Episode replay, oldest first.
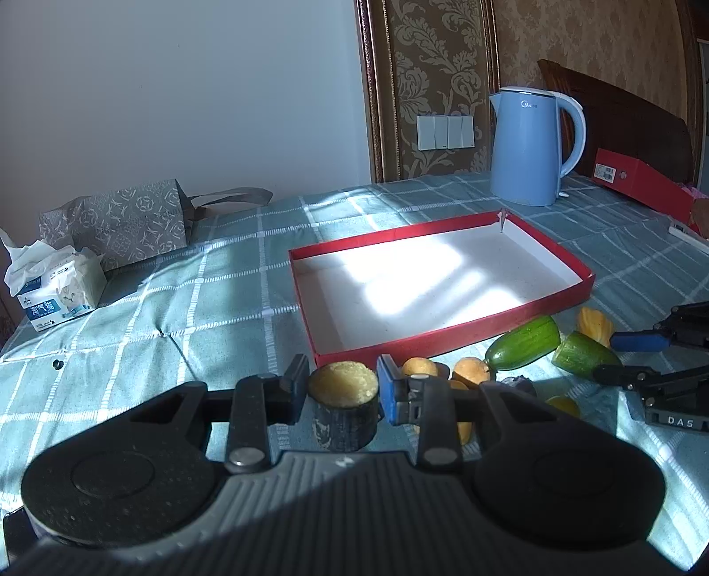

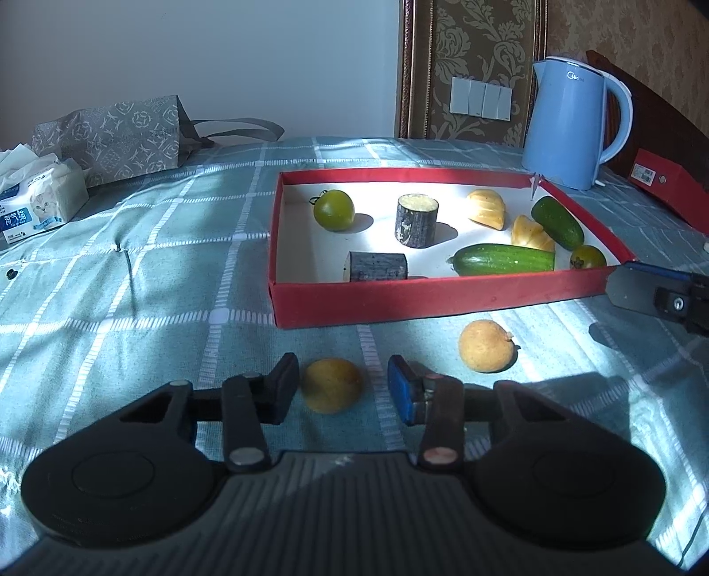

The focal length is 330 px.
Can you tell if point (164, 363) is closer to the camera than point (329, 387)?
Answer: No
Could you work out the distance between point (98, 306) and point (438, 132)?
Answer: 72.8 centimetres
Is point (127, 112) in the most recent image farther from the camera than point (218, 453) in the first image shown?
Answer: Yes
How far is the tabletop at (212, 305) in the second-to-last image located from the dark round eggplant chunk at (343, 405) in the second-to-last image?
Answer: 28.4 centimetres
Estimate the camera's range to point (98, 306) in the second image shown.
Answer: 19.7 centimetres
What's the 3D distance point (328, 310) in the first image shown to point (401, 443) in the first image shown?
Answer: 16.4 centimetres
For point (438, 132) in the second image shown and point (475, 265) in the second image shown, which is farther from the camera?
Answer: Point (438, 132) in the second image shown
